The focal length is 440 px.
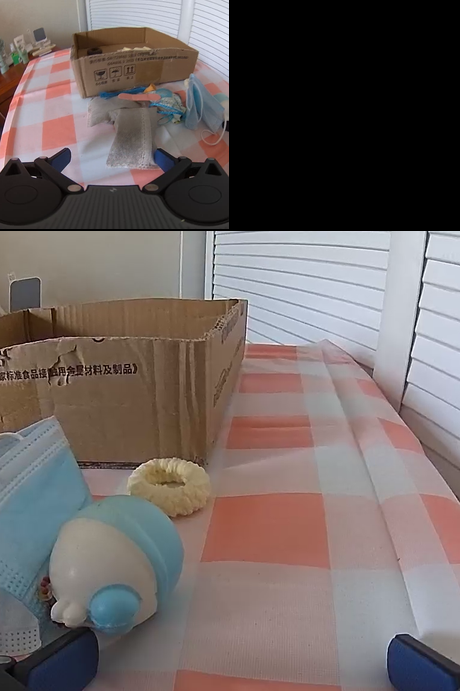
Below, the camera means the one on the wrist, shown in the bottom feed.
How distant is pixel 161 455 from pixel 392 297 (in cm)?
29.4

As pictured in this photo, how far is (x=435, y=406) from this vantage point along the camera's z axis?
378 millimetres

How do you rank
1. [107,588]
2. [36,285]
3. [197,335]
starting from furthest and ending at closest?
1. [36,285]
2. [197,335]
3. [107,588]

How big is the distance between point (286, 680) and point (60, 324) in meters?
0.453

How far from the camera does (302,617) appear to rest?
0.157m

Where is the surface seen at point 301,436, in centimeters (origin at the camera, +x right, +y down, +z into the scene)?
(4.8, -1.7, 29.9)

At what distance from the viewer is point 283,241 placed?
68.1 centimetres

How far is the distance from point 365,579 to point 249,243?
2.583 feet

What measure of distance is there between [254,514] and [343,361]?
1.064 feet

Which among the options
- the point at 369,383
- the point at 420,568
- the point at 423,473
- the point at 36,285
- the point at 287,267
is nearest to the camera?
the point at 420,568

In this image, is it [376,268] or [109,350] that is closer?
[109,350]

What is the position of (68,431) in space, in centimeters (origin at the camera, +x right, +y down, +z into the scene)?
(-9.4, -1.9, 25.3)

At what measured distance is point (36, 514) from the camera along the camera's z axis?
15.4 cm

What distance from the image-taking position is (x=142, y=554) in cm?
13.7

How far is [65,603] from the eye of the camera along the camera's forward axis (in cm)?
12.9

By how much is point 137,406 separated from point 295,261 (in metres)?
0.519

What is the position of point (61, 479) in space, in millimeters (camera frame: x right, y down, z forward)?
(-68, 6, 173)

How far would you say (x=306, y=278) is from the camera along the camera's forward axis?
0.633 m

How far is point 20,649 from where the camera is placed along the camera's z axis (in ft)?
0.451

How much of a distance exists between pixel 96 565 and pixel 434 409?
34.6 centimetres

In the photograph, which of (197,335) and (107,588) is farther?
(197,335)

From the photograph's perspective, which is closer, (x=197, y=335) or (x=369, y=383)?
(x=369, y=383)

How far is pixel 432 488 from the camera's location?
0.234m
